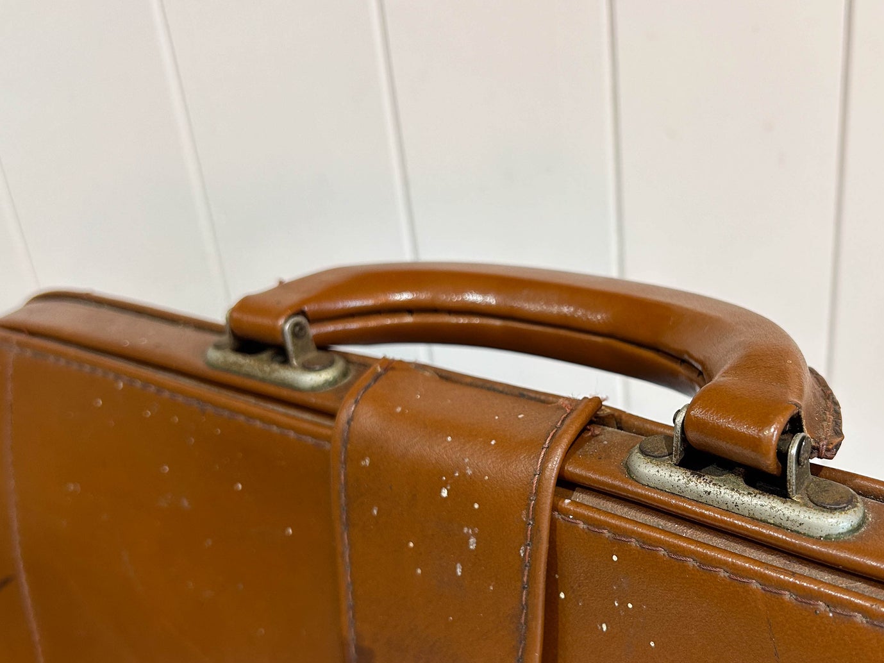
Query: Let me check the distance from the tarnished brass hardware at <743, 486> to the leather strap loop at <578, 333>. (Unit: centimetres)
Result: approx. 7.6cm
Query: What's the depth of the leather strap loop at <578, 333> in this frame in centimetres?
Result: approx. 27.0cm
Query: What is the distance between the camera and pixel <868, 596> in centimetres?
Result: approx. 19.4cm
